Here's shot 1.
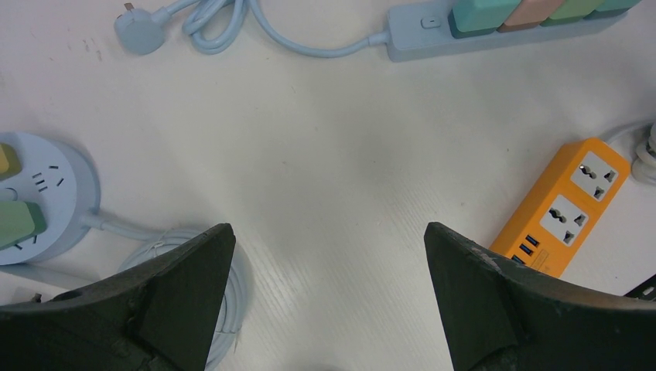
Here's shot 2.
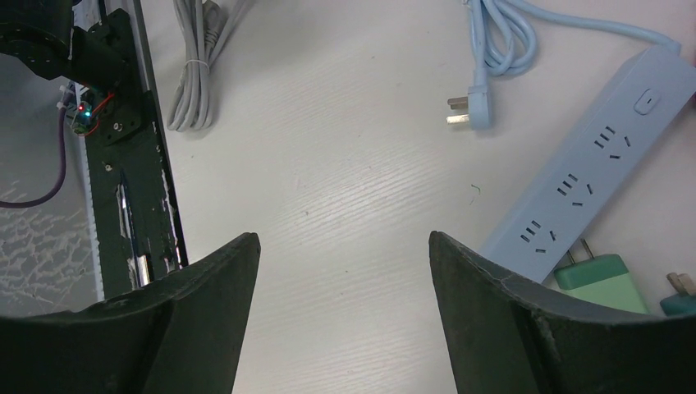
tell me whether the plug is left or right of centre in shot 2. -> Right
